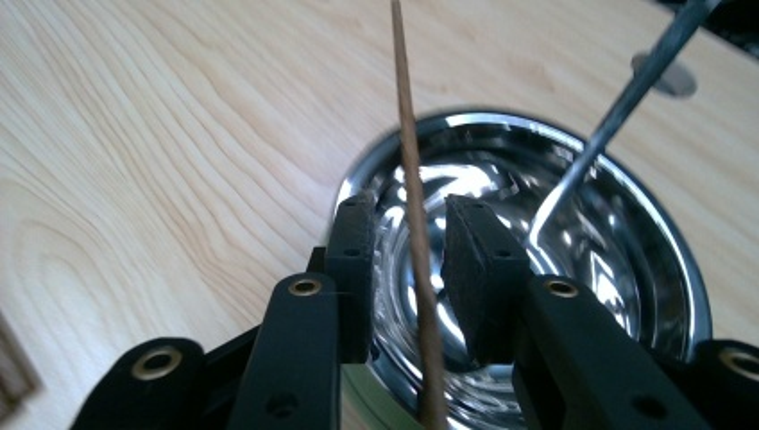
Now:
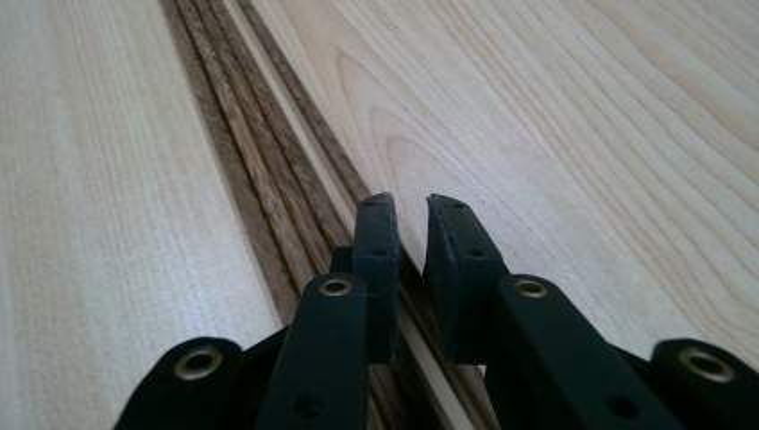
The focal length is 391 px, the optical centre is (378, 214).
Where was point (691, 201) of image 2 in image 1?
[221, 189]
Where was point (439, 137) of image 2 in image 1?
[40, 177]
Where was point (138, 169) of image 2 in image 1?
out of view
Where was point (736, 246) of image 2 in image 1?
[242, 212]
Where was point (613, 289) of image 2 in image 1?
[149, 256]
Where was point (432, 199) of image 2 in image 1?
on the gripper
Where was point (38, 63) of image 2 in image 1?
out of view
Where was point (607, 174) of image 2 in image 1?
[166, 182]
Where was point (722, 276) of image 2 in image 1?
[227, 233]
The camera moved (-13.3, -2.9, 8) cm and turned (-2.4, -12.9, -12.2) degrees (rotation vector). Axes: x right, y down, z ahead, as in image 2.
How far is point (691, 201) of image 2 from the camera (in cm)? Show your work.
In image 1: (221, 189)
Lens distortion: small
Without the rotation = (221, 189) rotated by (2.4, 12.9, 12.2) degrees = (325, 153)
Shift in x = 325 - 691 = -366 px
Pixels from centre = 325 - 378 = -53 px
Depth = (focal length × move right - pixels from centre × move ahead) / shift = (391 × (-13.3) - (-53) × 8) / (-366) = (-5200.3 - (-424)) / (-366) = -4776.3 / (-366) = 13.1 cm
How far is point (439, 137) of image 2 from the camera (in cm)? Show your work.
In image 1: (40, 177)
Lens distortion: small
Without the rotation = (40, 177) rotated by (2.4, 12.9, 12.2) degrees = (182, 114)
Shift in x = 182 - 439 = -257 px
Pixels from centre = 182 - 378 = -196 px
Depth = (focal length × move right - pixels from centre × move ahead) / shift = (391 × (-13.3) - (-196) × 8) / (-257) = (-5200.3 - (-1568)) / (-257) = -3632.3 / (-257) = 14.1 cm
